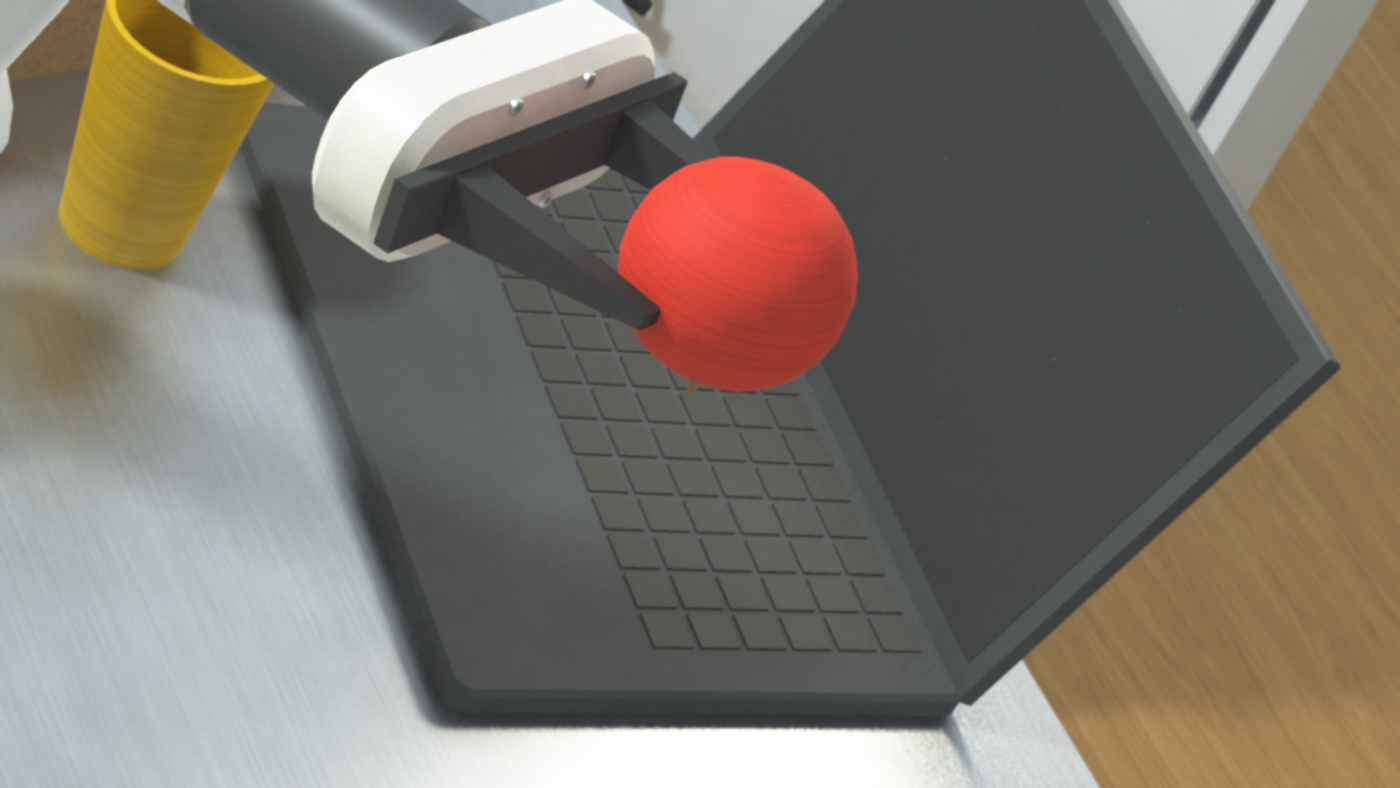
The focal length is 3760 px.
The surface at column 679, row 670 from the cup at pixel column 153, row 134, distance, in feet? Approximately 0.9 ft.
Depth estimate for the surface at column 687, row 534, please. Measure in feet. Approximately 4.5 ft.
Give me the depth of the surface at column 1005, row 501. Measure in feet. Approximately 4.5 ft.
